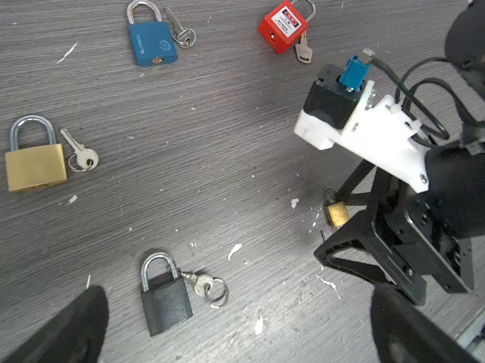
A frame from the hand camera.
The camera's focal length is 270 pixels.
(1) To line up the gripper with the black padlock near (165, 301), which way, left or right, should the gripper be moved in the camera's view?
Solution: Left
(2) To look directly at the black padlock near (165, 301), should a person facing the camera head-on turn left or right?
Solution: Right
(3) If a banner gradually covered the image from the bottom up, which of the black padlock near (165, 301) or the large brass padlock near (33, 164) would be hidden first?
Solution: The black padlock
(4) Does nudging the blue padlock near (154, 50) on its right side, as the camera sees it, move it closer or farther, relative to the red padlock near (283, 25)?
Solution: Farther
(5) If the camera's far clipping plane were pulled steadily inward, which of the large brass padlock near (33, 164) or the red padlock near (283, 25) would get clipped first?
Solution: The red padlock
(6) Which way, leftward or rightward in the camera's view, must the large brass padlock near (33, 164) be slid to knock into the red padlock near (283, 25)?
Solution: Rightward
